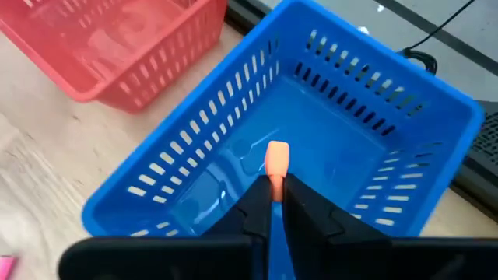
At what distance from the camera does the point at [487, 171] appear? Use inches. approximately 6 inches
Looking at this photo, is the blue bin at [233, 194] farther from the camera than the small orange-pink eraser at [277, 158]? yep
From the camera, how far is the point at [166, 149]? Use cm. approximately 12 centimetres
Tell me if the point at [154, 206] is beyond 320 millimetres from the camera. nope
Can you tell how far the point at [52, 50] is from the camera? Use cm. approximately 17 centimetres
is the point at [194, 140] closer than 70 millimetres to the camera nope
